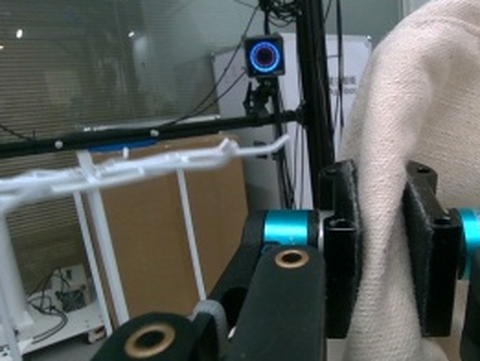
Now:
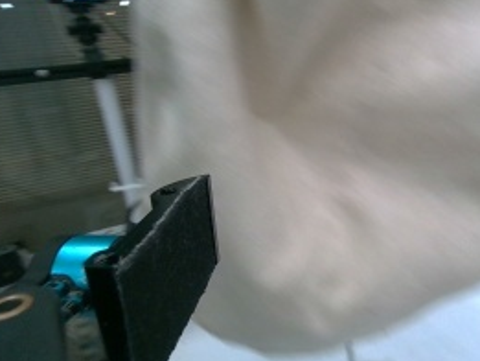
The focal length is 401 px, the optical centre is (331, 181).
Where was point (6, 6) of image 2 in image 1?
out of view
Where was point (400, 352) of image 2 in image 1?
out of view
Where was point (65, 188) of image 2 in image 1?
out of view
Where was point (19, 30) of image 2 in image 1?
out of view
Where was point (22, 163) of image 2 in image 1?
out of view
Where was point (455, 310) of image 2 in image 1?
out of view
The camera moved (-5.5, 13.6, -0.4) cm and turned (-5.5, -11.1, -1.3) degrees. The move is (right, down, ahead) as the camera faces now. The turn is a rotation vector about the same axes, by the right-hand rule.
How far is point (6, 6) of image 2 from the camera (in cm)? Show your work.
Same point in image 1: out of view, so can't triangulate
Estimated depth ≈ 198.3 cm
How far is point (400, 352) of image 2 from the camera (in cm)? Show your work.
Same point in image 1: out of view, so can't triangulate
Estimated depth ≈ 42.5 cm
